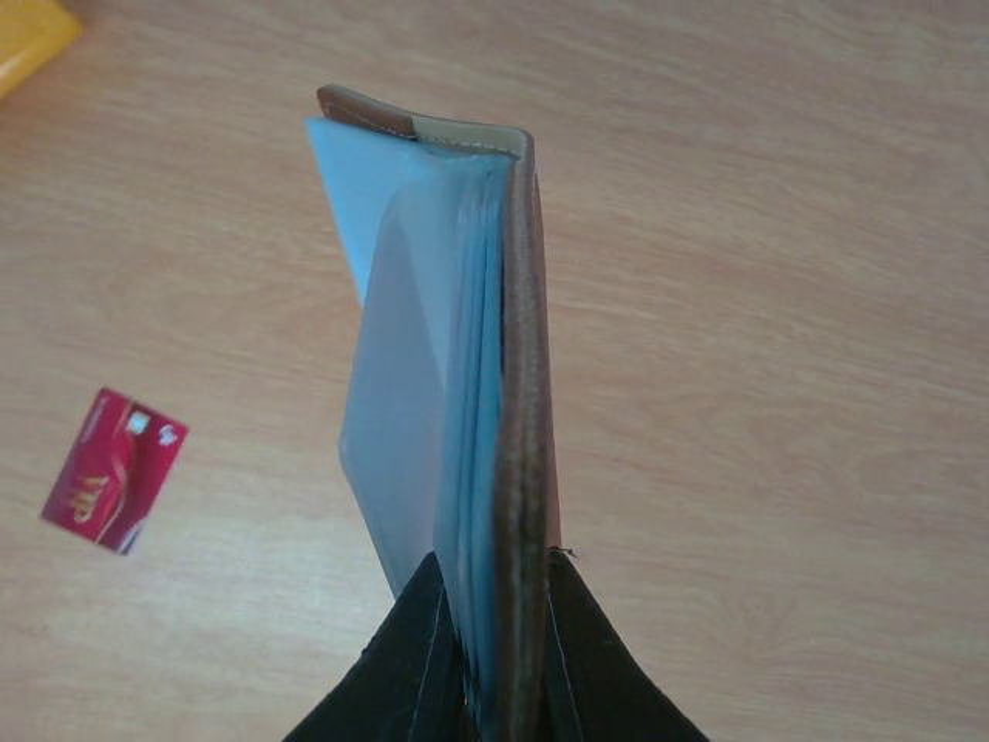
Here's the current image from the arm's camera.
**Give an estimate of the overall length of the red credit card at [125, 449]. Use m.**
0.084 m

